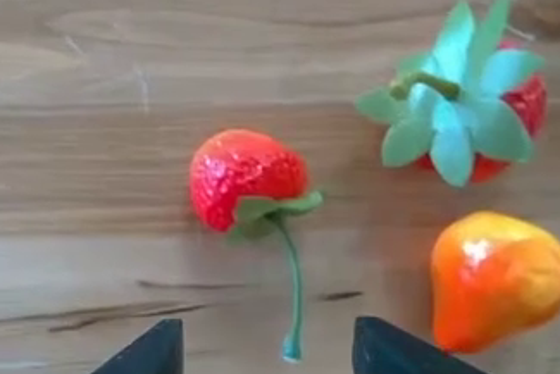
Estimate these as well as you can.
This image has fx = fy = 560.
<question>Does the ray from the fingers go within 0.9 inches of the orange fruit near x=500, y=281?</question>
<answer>no</answer>
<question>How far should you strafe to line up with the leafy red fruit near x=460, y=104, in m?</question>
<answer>right: 0.042 meters</answer>
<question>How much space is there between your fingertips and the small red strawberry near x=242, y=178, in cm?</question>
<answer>3.7 centimeters</answer>
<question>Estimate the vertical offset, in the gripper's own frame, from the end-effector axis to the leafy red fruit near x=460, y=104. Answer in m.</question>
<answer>up: 0.041 meters</answer>
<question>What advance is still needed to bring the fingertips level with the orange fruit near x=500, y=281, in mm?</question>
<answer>18 millimeters</answer>
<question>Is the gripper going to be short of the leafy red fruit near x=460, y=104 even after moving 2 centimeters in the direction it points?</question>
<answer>yes</answer>
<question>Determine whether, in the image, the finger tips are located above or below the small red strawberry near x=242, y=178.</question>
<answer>below</answer>
